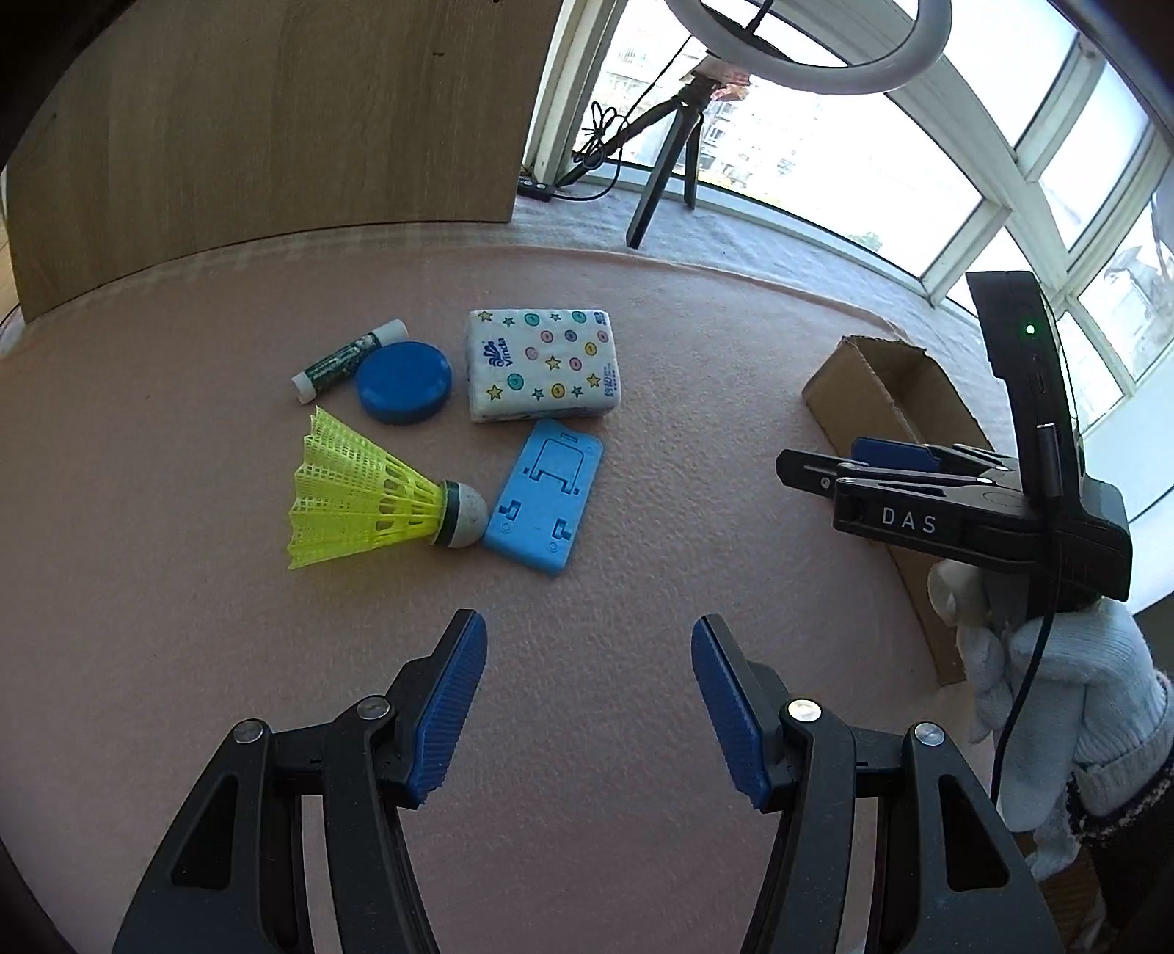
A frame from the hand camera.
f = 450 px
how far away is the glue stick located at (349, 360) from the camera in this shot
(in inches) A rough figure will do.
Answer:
8 inches
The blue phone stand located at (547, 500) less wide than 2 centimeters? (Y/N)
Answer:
N
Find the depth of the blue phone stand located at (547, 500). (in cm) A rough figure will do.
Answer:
20 centimeters
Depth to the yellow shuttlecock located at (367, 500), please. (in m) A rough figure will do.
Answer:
0.14 meters
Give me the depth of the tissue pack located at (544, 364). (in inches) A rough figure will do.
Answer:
8 inches
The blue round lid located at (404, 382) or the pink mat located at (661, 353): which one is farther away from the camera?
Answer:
the pink mat
